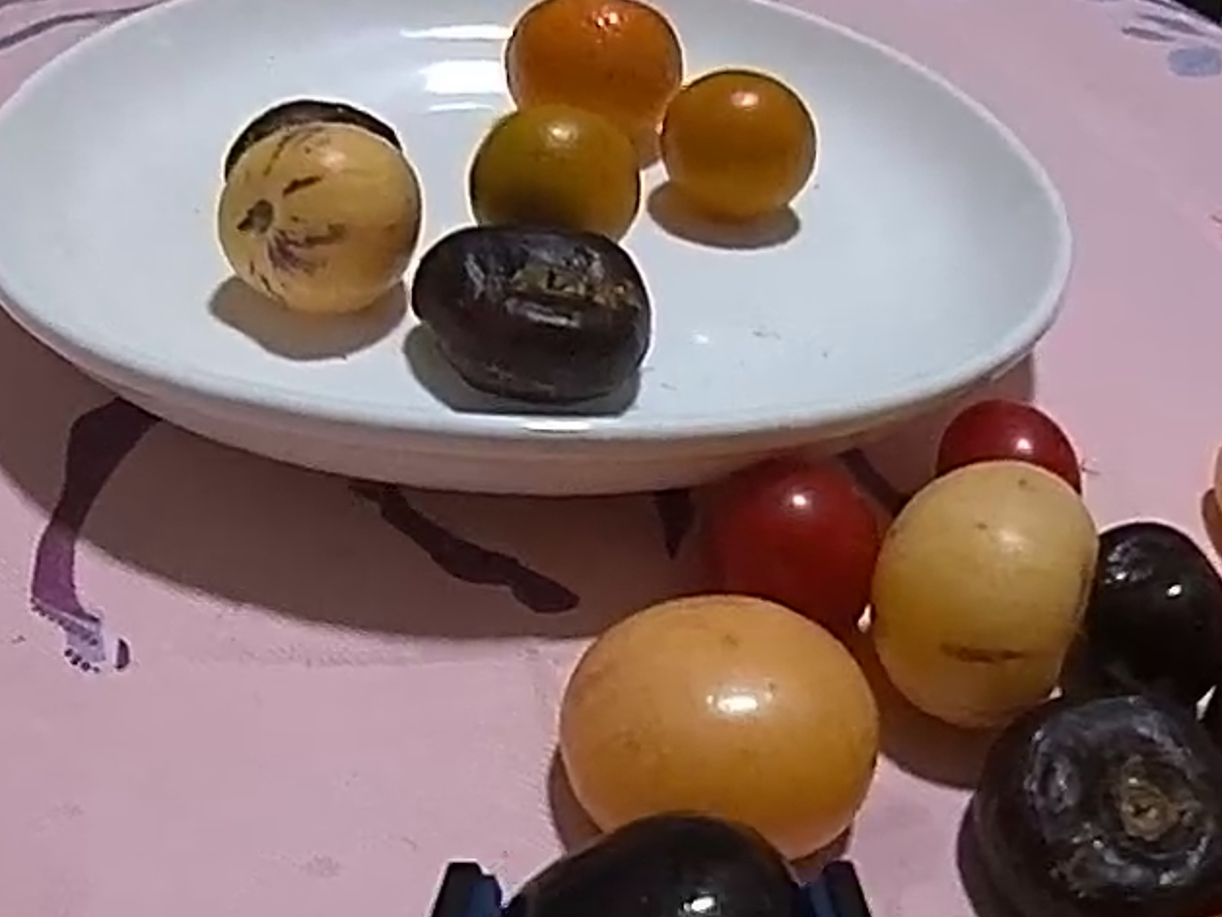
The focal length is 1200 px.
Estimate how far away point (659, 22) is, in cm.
28.6
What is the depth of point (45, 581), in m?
0.190
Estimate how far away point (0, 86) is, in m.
0.329
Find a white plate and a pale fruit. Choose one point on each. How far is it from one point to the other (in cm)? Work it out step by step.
White plate: at (916, 271), depth ≈ 27.7 cm
Pale fruit: at (980, 585), depth ≈ 16.9 cm
Gap in the image plane ≈ 8.0 cm
Depth gap = 27.7 - 16.9 = 10.8 cm
Distance = √(gap in the image plane² + depth gap²) = √(8.0² + 10.8²) = 13.4 cm
